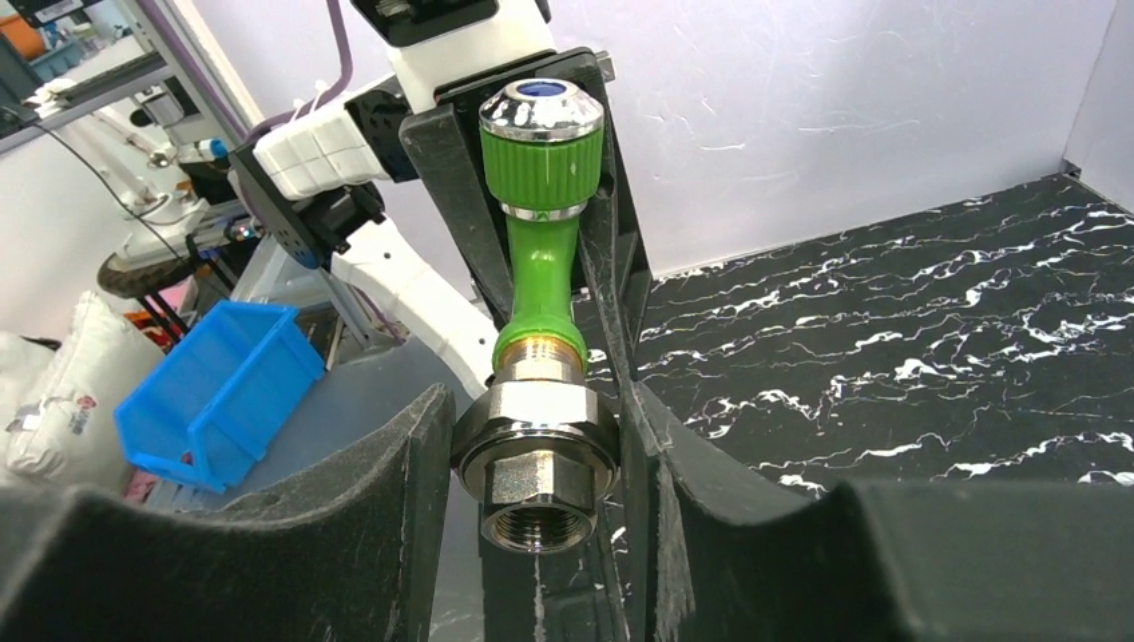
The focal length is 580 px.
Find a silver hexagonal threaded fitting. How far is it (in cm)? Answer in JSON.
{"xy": [536, 428], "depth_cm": 13.0}
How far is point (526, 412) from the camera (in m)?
0.13
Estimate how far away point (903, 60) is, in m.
0.70
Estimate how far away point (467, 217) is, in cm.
21.1
